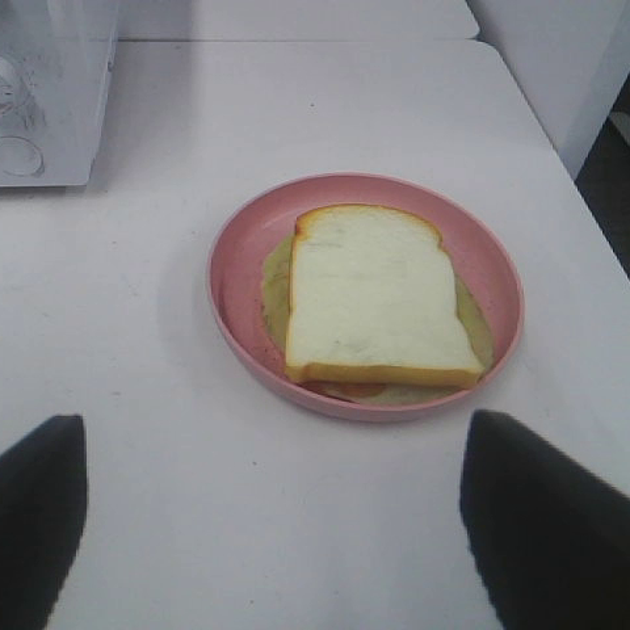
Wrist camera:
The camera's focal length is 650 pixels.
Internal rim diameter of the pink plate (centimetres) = 20.0 centimeters
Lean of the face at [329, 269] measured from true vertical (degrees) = 89°
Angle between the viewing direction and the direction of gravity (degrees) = 39°
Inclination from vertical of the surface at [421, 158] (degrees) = 90°
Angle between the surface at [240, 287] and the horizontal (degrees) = 14°
